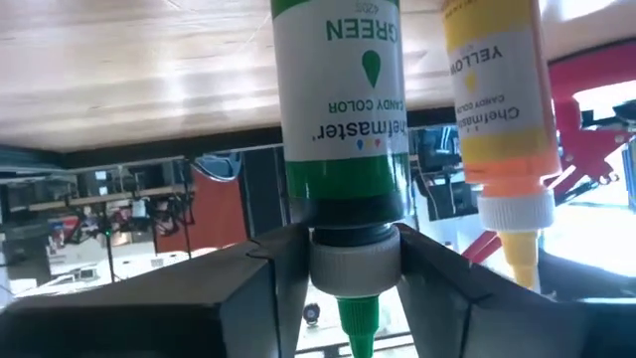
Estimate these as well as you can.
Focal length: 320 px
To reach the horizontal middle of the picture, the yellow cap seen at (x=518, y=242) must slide left.
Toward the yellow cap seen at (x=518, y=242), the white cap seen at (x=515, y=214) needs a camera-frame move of 0.3 centimeters to the right, 1.1 centimeters down and 0.3 centimeters forward.
